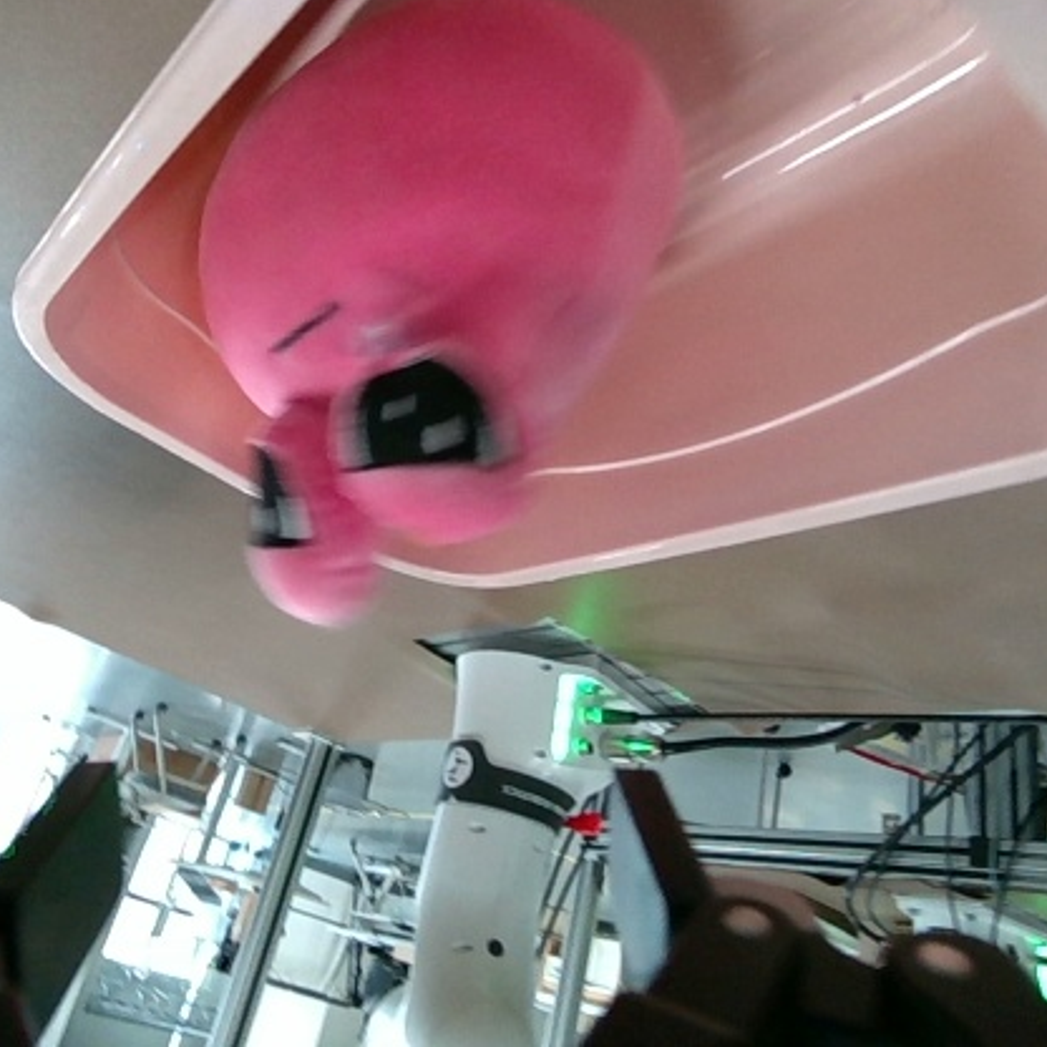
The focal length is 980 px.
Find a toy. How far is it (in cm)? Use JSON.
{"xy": [434, 280], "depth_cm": 25.9}
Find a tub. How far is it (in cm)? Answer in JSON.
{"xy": [1040, 295], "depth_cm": 28.2}
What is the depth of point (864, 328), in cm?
32.6
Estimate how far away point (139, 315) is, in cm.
37.5
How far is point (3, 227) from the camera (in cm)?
55.0
